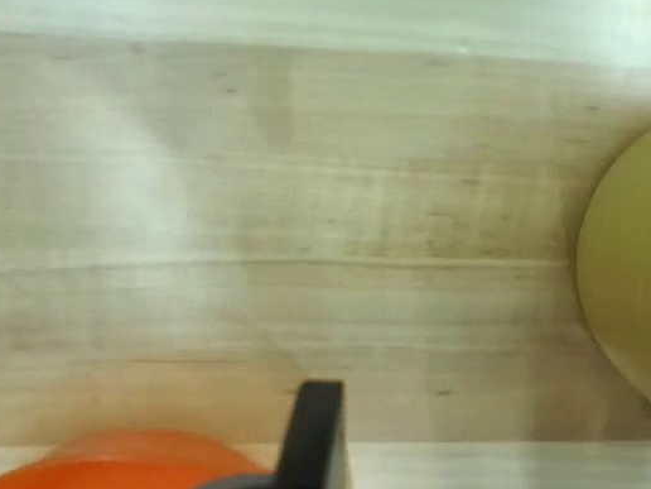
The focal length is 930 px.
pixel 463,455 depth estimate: 26.0 centimeters
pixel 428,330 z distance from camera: 25.3 centimeters
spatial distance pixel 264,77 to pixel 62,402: 10.1 centimeters
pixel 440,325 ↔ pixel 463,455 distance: 3.9 centimeters
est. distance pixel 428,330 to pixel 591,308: 4.5 centimeters
